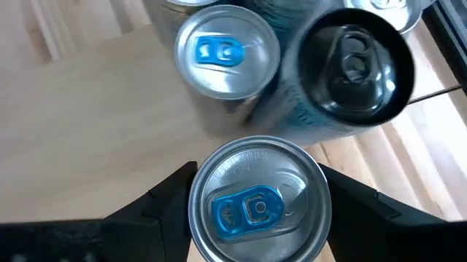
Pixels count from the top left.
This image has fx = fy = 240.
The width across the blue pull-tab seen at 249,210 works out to 0.013 meters.
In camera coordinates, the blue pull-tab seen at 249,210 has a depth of 0.080 meters.
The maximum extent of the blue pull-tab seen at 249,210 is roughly 0.024 meters.
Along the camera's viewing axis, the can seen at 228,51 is 0.119 meters out.
